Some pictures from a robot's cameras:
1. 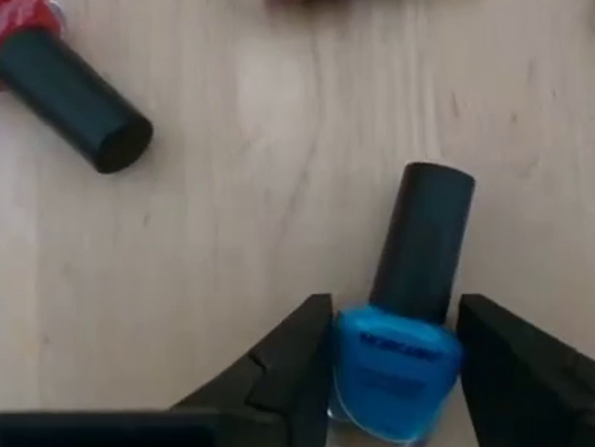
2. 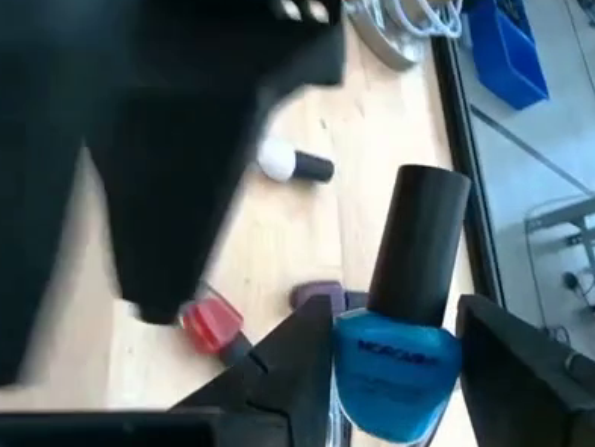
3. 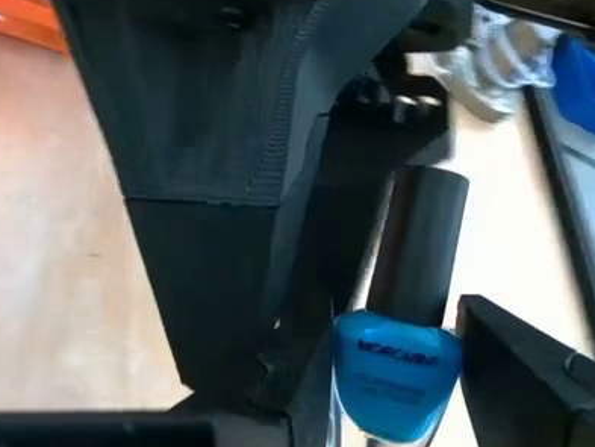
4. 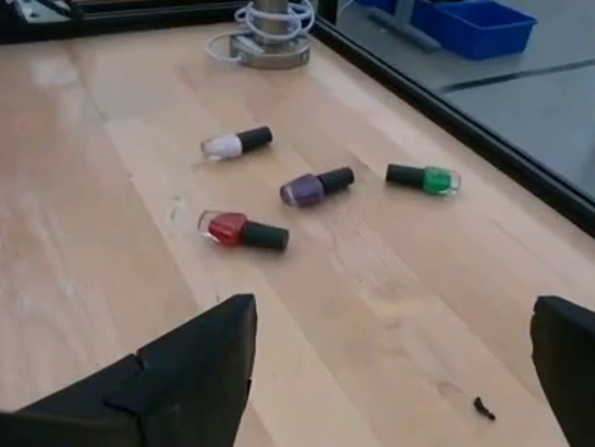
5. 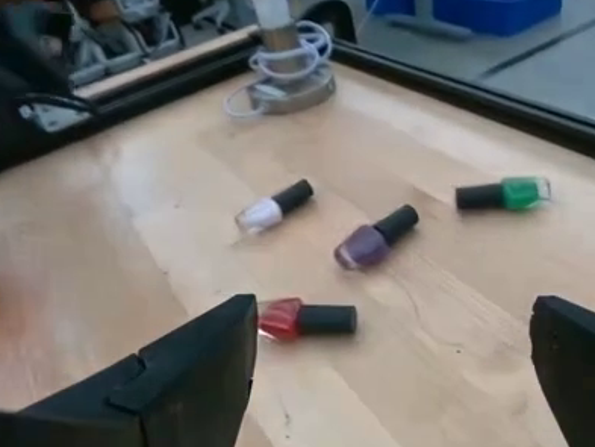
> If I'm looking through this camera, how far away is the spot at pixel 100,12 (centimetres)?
197.4
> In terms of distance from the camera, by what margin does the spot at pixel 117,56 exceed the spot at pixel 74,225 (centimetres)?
162.9
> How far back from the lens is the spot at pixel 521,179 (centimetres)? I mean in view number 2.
269.6
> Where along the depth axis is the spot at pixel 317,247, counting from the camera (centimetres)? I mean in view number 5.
33.8
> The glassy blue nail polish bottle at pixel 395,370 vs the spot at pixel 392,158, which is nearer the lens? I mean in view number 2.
glassy blue nail polish bottle at pixel 395,370
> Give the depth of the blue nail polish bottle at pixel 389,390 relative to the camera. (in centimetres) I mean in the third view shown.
8.8
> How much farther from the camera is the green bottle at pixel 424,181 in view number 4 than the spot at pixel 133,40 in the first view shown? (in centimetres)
30.1
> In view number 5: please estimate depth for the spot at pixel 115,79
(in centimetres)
71.0
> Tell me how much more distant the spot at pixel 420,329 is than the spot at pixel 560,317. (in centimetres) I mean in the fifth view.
17.7
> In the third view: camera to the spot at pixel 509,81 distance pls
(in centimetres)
43.0
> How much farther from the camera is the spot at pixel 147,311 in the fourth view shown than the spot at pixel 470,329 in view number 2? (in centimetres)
21.3
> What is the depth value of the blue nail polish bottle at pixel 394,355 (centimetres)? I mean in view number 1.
8.6
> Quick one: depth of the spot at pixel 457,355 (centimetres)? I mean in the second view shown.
8.9
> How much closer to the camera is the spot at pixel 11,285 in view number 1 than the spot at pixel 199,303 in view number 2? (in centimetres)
13.4
